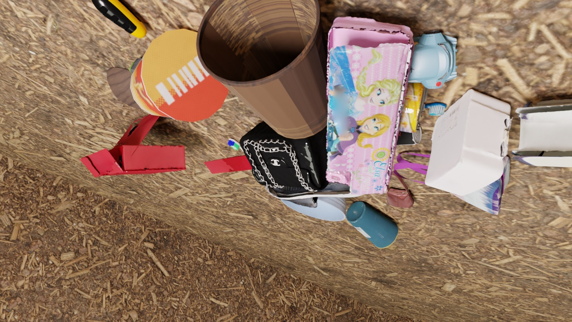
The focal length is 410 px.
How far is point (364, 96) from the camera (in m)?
0.434
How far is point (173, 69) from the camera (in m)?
0.547
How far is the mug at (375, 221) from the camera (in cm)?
100.1
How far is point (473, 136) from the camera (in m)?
0.455
